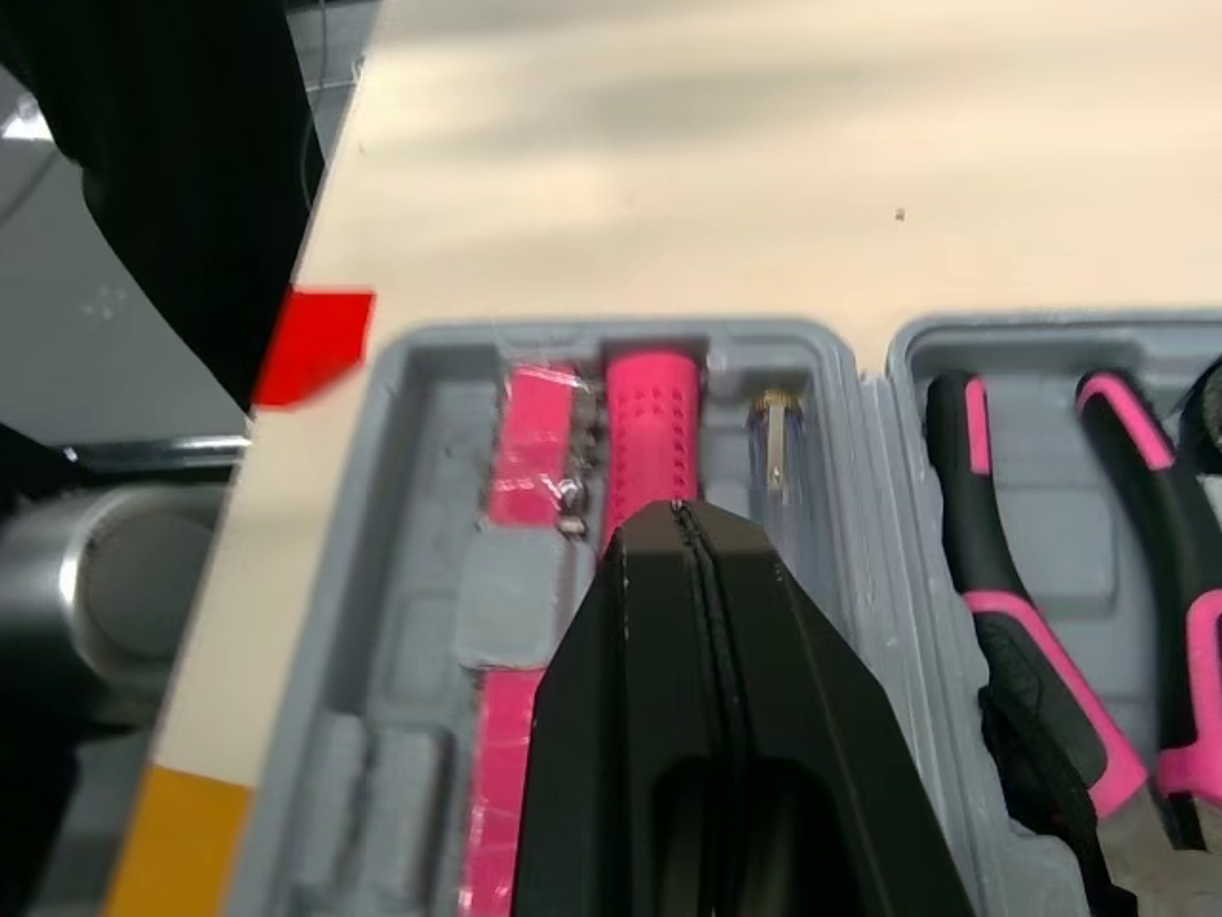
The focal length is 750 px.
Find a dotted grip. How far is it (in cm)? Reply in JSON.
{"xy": [652, 386], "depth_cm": 18.3}
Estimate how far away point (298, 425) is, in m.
0.219
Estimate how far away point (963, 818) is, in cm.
13.0
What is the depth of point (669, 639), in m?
0.065
